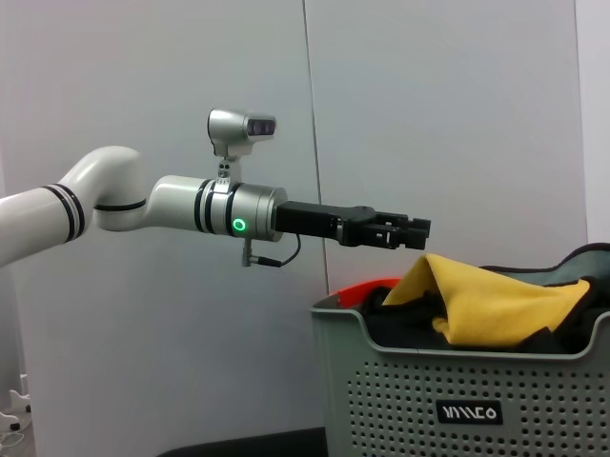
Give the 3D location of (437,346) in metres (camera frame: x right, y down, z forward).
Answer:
(0.120, 0.111, 0.552)

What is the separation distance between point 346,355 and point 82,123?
0.47 metres

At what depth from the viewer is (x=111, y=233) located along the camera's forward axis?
77.2cm

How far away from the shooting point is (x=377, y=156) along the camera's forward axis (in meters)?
0.82

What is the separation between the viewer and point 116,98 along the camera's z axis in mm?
773

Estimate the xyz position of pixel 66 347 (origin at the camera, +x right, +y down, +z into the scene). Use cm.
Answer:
(-32.1, 15.5, 76.3)

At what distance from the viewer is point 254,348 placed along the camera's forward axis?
0.80m

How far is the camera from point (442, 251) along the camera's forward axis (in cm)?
84.1

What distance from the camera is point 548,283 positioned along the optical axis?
2.232 feet

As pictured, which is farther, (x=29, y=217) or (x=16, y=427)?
(x=16, y=427)

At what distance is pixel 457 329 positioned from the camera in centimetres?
53.7

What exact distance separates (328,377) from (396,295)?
0.371 ft

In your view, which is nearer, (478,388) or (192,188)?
(478,388)

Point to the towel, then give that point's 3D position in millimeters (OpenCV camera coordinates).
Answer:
[491,300], at (170, 66, 548)

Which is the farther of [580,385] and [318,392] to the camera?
[318,392]

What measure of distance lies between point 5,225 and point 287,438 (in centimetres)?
46.8

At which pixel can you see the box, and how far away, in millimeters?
(457, 385), 536 millimeters

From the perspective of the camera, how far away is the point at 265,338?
31.42 inches

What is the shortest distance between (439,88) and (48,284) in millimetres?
601
